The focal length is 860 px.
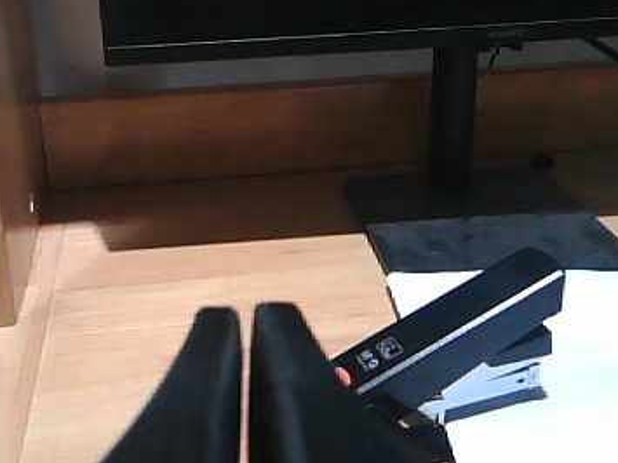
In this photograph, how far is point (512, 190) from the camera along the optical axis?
2.363 feet

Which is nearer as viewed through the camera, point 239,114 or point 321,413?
point 321,413

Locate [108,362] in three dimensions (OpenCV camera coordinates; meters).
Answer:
(-0.122, 0.080, 0.525)

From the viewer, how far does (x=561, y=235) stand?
2.140 feet

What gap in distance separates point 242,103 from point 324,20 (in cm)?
20.5

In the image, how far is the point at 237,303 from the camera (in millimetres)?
587

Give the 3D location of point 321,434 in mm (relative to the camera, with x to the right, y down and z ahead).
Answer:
(1, 19, 85)

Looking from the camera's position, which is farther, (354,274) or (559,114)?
(559,114)

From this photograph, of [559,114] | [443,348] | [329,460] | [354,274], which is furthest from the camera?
[559,114]

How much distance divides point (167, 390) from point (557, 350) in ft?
1.535

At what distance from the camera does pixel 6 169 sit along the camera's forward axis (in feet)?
1.813

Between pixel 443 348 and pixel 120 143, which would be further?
pixel 120 143

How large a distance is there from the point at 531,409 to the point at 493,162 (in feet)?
1.157

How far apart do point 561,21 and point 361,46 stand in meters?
0.135

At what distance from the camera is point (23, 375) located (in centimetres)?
51.1

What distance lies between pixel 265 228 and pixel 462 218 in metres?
0.153

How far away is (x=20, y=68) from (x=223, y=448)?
1.943ft

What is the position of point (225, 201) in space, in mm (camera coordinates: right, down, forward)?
(-72, -26, 730)

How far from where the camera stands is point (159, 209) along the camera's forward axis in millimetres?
718

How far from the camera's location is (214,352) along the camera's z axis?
10.1 cm

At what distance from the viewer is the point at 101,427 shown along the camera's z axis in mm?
473

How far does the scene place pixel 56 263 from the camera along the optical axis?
638 mm

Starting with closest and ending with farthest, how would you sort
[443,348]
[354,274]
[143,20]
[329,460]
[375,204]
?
[329,460]
[443,348]
[143,20]
[354,274]
[375,204]
